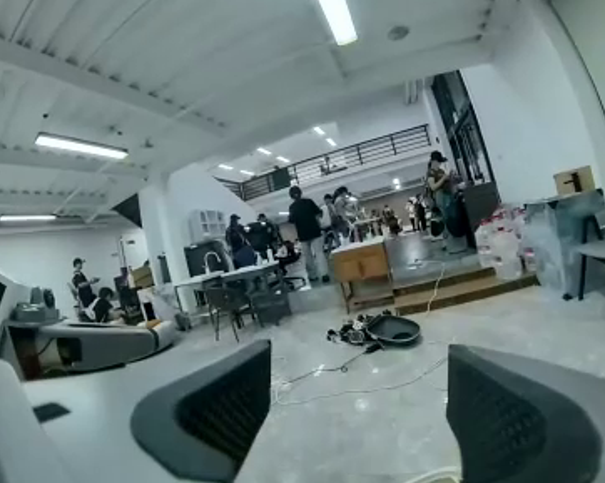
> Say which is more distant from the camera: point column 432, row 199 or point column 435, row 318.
point column 432, row 199
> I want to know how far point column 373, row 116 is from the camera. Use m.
approximately 4.56 m
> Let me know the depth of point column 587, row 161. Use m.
approximately 1.18 m
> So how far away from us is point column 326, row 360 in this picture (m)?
approximately 1.92 m
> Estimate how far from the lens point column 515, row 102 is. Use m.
approximately 2.01 m
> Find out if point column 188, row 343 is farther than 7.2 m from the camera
no
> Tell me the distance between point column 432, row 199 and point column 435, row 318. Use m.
approximately 2.22 m
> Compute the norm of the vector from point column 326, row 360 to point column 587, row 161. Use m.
approximately 2.73 m
